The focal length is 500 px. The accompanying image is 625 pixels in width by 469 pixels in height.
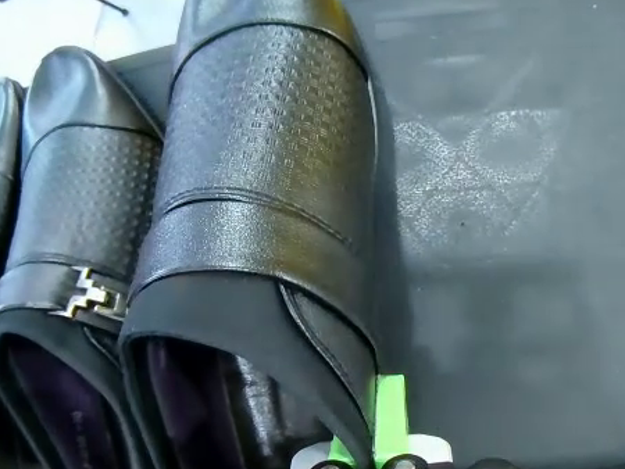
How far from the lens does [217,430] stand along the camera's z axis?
0.119 meters

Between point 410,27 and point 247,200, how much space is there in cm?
15.5

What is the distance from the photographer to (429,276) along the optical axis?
0.220 meters

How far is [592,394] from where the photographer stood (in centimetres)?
19.6

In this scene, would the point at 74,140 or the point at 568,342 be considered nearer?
the point at 568,342

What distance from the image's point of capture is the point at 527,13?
0.672 feet

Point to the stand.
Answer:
(545, 246)

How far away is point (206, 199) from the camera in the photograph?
0.371 ft

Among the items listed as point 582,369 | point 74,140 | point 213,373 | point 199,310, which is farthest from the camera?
point 74,140

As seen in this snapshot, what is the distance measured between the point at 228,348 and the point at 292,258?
0.025m

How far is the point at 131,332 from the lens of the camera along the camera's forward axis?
0.099m

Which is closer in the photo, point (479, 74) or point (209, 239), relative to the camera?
point (209, 239)

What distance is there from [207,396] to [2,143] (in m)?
0.235

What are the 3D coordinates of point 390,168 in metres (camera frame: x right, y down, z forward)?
(0.035, -0.030, 0.226)

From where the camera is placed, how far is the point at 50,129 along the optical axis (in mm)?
228

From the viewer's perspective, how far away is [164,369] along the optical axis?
0.111 meters

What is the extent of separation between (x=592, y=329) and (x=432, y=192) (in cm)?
9.6

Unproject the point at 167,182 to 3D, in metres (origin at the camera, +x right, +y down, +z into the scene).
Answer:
(-0.037, -0.013, 0.124)
